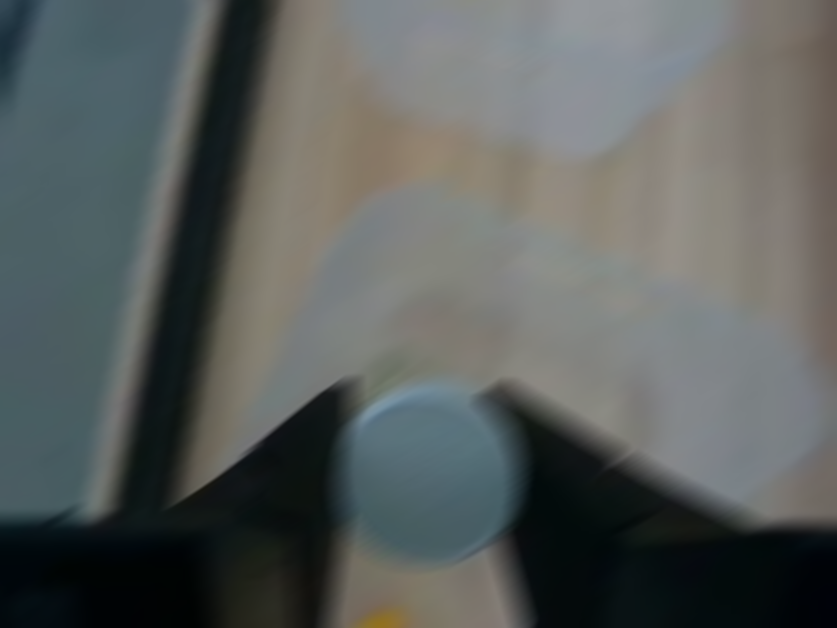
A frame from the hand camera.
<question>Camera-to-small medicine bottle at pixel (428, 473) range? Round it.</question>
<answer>Approximately 8 centimeters</answer>
